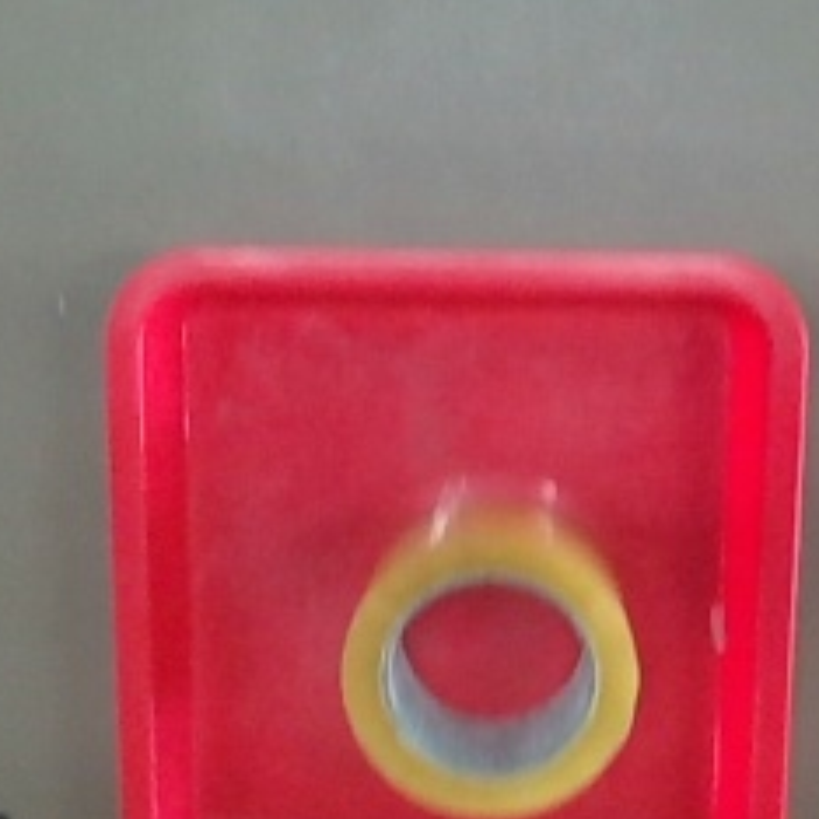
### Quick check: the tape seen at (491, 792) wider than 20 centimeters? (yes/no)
no

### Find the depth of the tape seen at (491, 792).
51.6 centimeters

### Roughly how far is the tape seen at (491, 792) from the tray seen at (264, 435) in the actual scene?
16.6 centimeters

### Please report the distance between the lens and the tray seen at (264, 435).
54.5 centimeters

